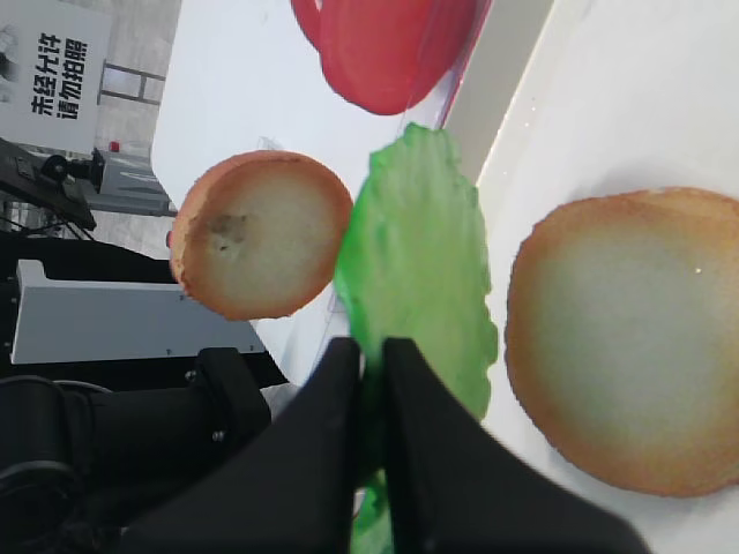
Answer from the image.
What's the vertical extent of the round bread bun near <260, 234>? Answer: 10.0 cm
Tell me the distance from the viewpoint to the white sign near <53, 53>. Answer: 218.0 cm
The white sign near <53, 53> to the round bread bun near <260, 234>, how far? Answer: 236.1 cm
